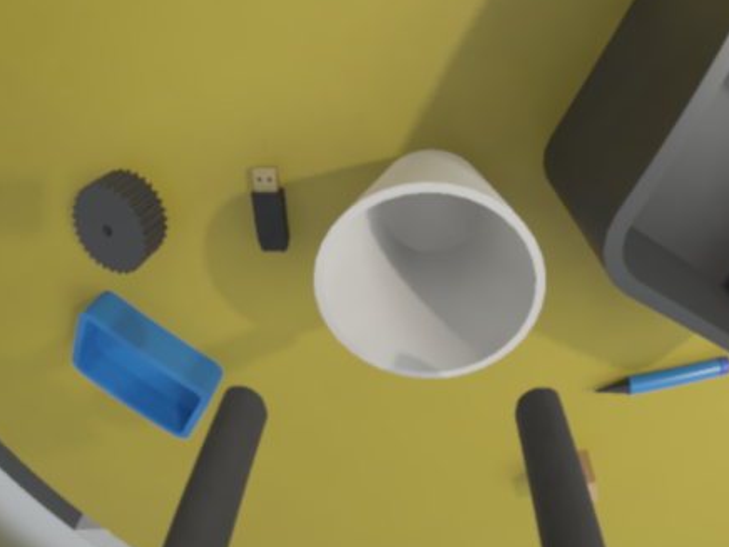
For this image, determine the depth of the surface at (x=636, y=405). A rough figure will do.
Seen from the camera, the surface at (x=636, y=405) lies at a depth of 27 cm.

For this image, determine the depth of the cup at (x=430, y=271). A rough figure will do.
Seen from the camera, the cup at (x=430, y=271) lies at a depth of 21 cm.

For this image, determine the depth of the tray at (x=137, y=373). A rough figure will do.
Seen from the camera, the tray at (x=137, y=373) lies at a depth of 31 cm.

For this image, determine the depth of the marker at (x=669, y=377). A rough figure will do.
Seen from the camera, the marker at (x=669, y=377) lies at a depth of 24 cm.

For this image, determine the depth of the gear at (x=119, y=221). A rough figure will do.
Seen from the camera, the gear at (x=119, y=221) lies at a depth of 22 cm.

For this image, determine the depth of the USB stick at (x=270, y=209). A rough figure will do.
Seen from the camera, the USB stick at (x=270, y=209) lies at a depth of 22 cm.

